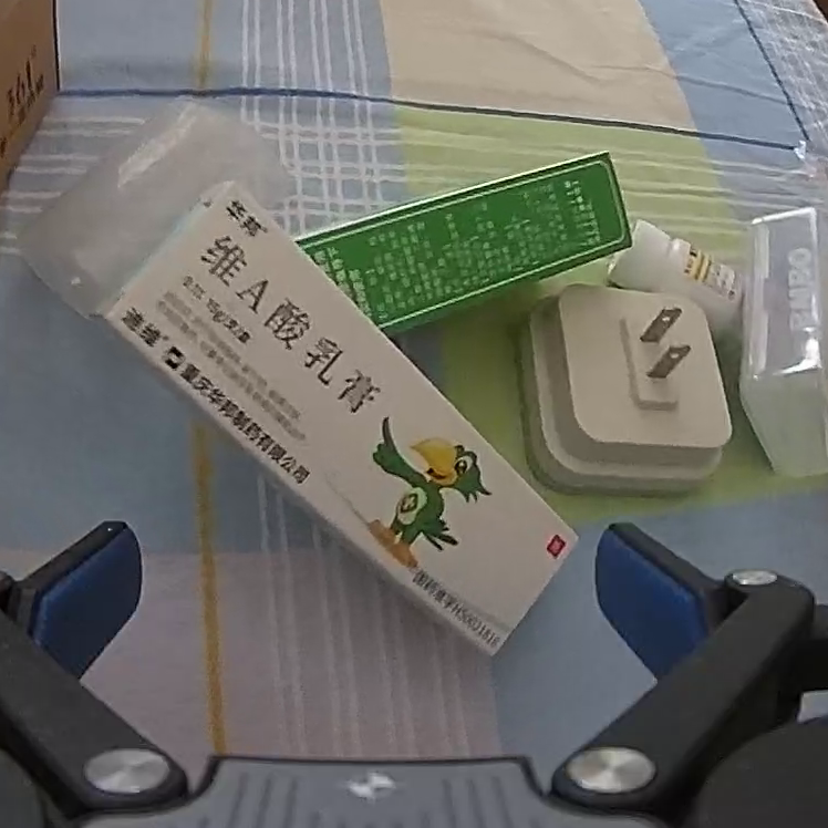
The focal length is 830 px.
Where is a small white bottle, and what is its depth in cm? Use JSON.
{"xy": [681, 276], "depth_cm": 27.1}
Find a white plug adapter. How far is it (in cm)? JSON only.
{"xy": [625, 406], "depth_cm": 23.4}
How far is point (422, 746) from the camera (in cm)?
20.0
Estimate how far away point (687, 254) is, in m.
0.272
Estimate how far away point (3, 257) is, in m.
0.246
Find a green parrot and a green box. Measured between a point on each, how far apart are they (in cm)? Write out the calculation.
Green parrot: at (421, 497), depth ~ 18.3 cm
Green box: at (464, 251), depth ~ 21.6 cm
Offset in the image plane ~ 6.0 cm
Depth offset = 21.6 - 18.3 = 3.3 cm
Straight-line distance = sqrt(offset in the image plane**2 + depth offset**2) = sqrt(6.0**2 + 3.3**2) = 6.8 cm
